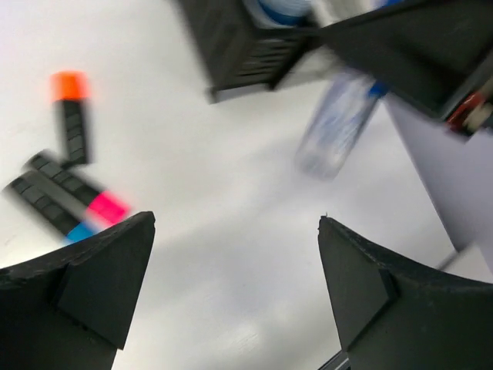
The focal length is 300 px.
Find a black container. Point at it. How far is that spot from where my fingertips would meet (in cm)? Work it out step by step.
Where the fingertips would meet: at (234, 221), depth ≈ 14.9 cm
Black container: at (243, 54), depth ≈ 33.2 cm
Forward = object depth - fingertip depth = 33.2 - 14.9 = 18.3 cm
Right of the fingertips ≈ 0.3 cm
Down from the fingertips ≈ -16.4 cm
Total distance = √(forward² + right² + down²) = √(18.3² + 0.3² + (-16.4)²) = 24.6 cm
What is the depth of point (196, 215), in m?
0.358
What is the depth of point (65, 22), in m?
0.353
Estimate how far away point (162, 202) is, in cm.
34.5
